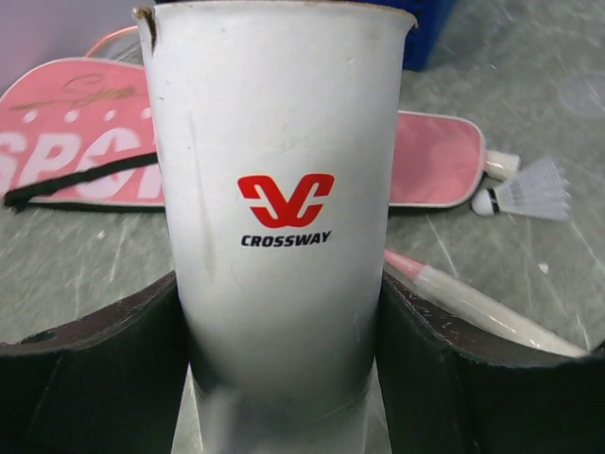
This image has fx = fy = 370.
Operator: What's the z-distance of the tube at (285, 113) from the camera (cm)? Digits only.
Robot: 7.4
Operator: Let me check the distance from pixel (250, 237) to the tube at (285, 113). Measure in cm. Digits only.
Robot: 2.8
Operator: Give me the range from the camera to pixel (389, 167). Measure in cm. Digits only.
Robot: 9.8
Operator: What's nearer the camera in this picture, pixel (579, 323) or pixel (92, 345)?
Robot: pixel (92, 345)
Operator: Check which of pixel (482, 169) and pixel (395, 404) is farther from the camera.
Robot: pixel (482, 169)
Operator: Tell me the distance from the camera to pixel (507, 141). Measure in cm. Digits only.
Robot: 41.4
Operator: Tell me the distance between pixel (482, 169) and pixel (395, 404). Measure in cm. Digits only.
Robot: 31.6
